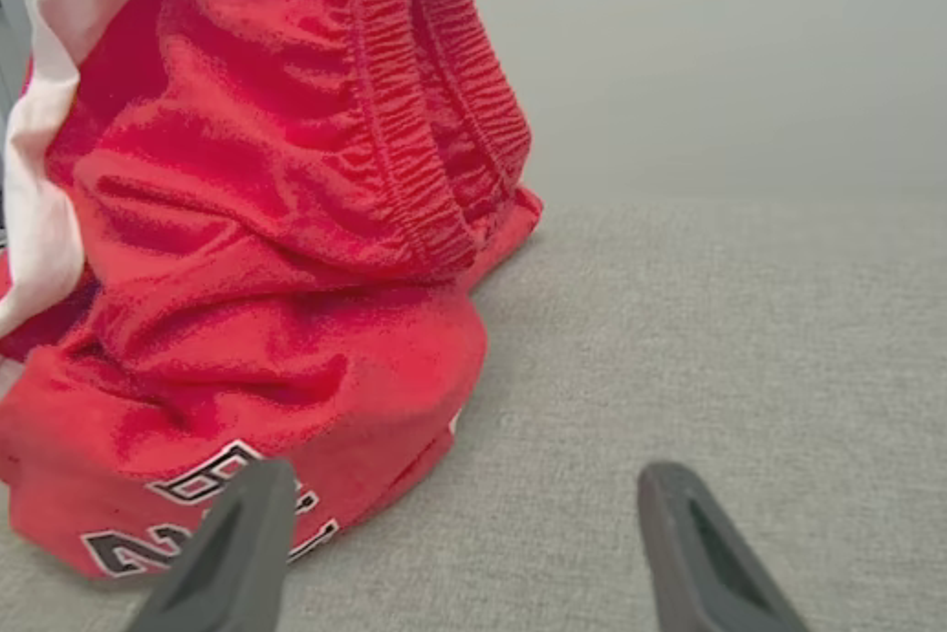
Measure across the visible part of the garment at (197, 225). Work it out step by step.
Real size ≈ 15.2 cm
Endpoints: (6, 176), (465, 295)
Apparent size = sqrt((465 - 6)^2 + (295 - 176)^2) = 474 px
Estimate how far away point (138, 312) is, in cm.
23.5
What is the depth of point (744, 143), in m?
0.724
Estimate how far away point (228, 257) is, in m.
0.244
